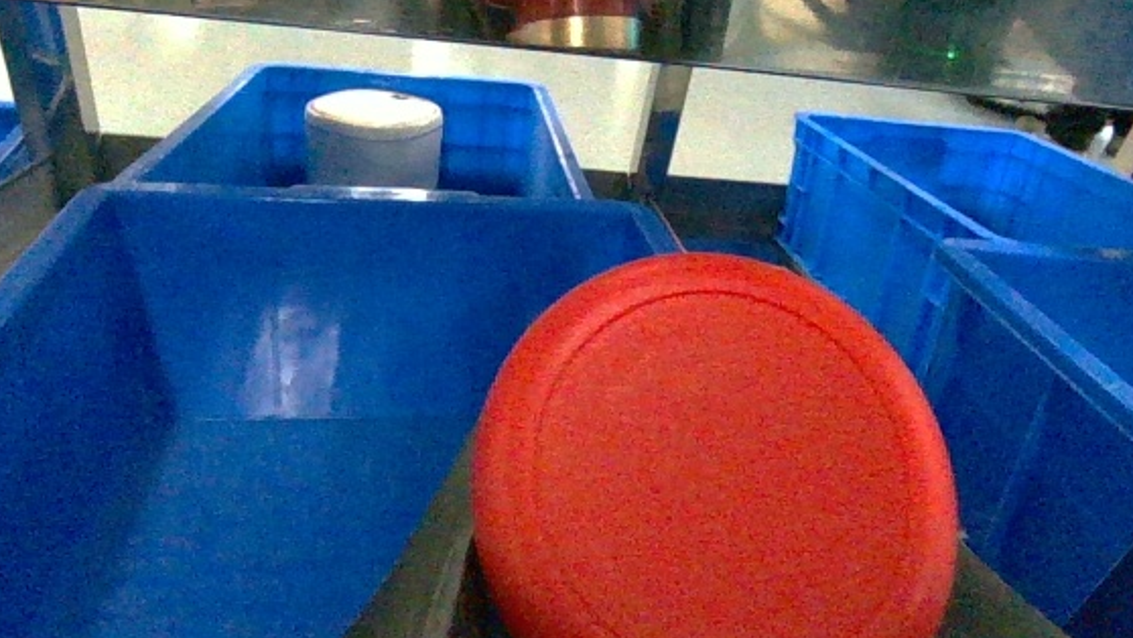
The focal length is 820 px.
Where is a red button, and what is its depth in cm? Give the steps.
Position in the image: (715, 472)
Endpoints: (472, 472), (951, 472)
Span in the image = 951 - 472 = 479 px
Real span ≈ 3.8 cm
Depth = focal length × real span / span in the image = 820 × 3.8 / 479 = 6.5 cm
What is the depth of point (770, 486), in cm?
6.3
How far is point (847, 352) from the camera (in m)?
0.07
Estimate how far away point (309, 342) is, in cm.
55.7
